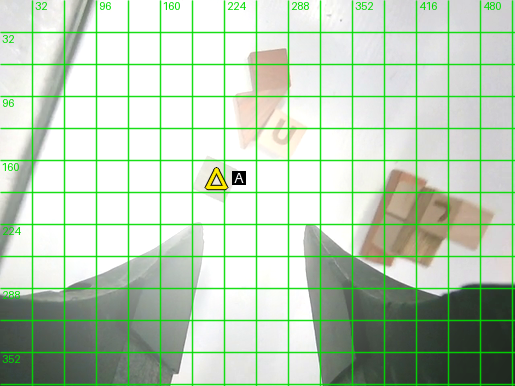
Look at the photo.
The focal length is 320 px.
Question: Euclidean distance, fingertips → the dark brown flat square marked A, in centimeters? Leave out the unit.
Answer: 11.4

